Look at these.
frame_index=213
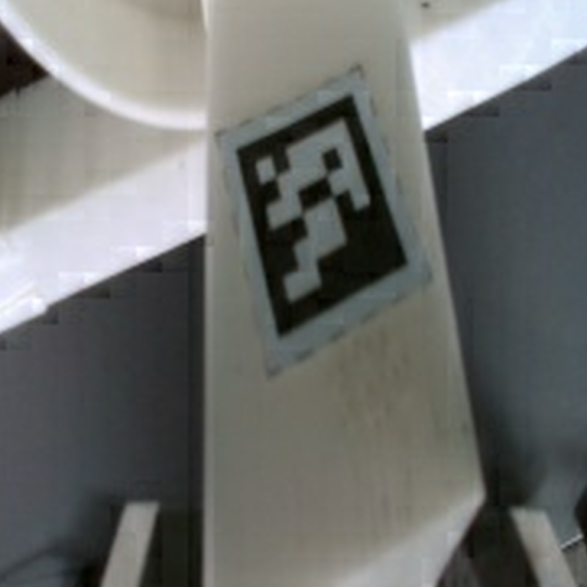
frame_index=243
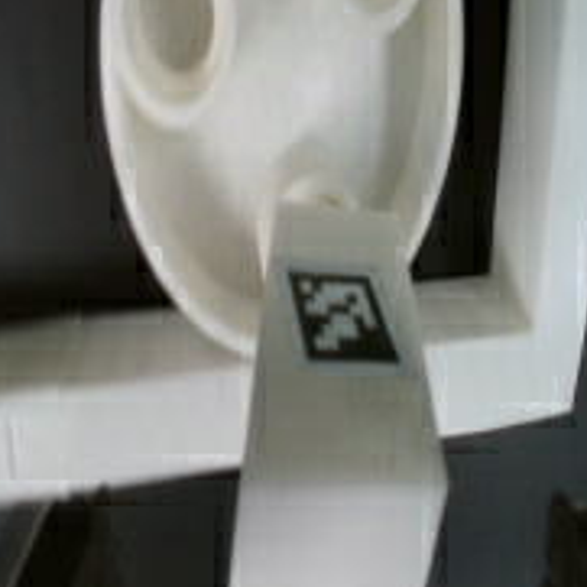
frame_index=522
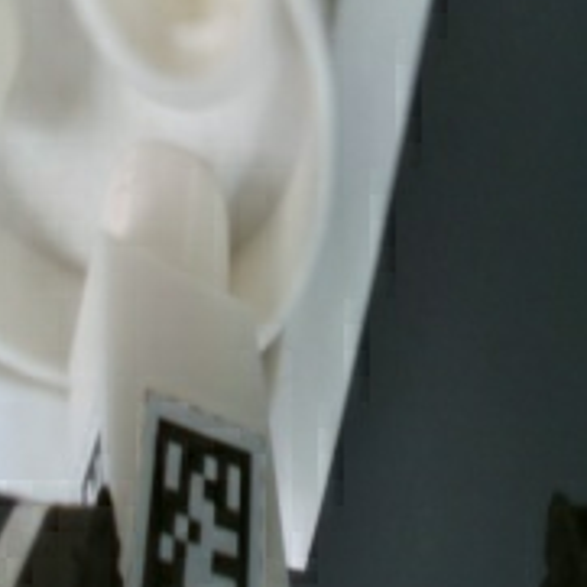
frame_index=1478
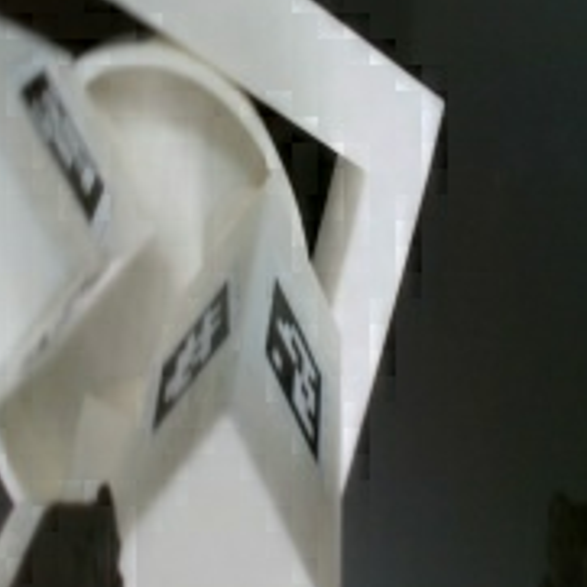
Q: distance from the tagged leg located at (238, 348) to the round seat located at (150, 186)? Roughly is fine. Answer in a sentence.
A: Measured in 3D, the distance from the tagged leg located at (238, 348) to the round seat located at (150, 186) is 85 mm.
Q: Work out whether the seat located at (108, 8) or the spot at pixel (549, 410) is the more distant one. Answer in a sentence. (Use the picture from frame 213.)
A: Ranking the seat located at (108, 8) and the spot at pixel (549, 410) by depth, the farther comes out as the spot at pixel (549, 410).
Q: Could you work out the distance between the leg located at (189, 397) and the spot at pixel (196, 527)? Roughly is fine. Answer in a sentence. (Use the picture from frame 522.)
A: The distance separating the leg located at (189, 397) and the spot at pixel (196, 527) is roughly 16 mm.
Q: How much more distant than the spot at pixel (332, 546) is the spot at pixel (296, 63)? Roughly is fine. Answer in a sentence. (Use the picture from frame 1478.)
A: The depth gap between the spot at pixel (332, 546) and the farther spot at pixel (296, 63) is 42 mm.
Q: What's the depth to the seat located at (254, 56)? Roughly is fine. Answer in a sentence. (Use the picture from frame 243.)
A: The camera sees the seat located at (254, 56) at a depth of 161 mm.
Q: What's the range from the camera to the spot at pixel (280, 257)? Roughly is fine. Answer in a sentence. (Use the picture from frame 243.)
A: Along the camera's viewing axis, the spot at pixel (280, 257) is 120 mm out.
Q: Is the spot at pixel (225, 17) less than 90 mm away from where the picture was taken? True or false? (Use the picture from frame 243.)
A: false
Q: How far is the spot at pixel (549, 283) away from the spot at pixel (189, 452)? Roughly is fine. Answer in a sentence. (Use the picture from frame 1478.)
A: The segment joining the spot at pixel (549, 283) and the spot at pixel (189, 452) has a length of 178 mm.
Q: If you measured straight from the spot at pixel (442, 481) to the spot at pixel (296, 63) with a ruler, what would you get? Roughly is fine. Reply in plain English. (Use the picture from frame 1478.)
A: Straight-line distance, the spot at pixel (442, 481) to the spot at pixel (296, 63): 129 mm.
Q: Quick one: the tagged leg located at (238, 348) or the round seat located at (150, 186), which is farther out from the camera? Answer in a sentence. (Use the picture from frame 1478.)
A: For the round seat located at (150, 186) versus the tagged leg located at (238, 348), the deeper object is the round seat.
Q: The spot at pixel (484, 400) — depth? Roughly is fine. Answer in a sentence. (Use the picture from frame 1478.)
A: Relative to the camera, the spot at pixel (484, 400) sits at a depth of 219 mm.
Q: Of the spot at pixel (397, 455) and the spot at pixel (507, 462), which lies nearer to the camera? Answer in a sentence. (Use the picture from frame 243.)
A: When the spot at pixel (397, 455) and the spot at pixel (507, 462) are compared by distance to the camera, the closer is the spot at pixel (397, 455).
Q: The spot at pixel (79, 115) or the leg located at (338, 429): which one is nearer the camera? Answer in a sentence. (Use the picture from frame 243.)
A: The spot at pixel (79, 115) and the leg located at (338, 429) differ in depth, and the closer of them is the leg located at (338, 429).
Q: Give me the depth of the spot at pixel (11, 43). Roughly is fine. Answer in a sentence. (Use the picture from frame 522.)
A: The distance between the lens and the spot at pixel (11, 43) is 131 mm.
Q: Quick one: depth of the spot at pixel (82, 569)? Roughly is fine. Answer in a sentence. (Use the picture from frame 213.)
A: The camera is separated from the spot at pixel (82, 569) by 320 mm.
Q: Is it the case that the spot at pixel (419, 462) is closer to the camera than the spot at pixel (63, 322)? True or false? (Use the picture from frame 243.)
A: true
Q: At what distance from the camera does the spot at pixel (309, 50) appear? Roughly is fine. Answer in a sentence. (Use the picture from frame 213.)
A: The spot at pixel (309, 50) appears at a camera distance of 85 mm.
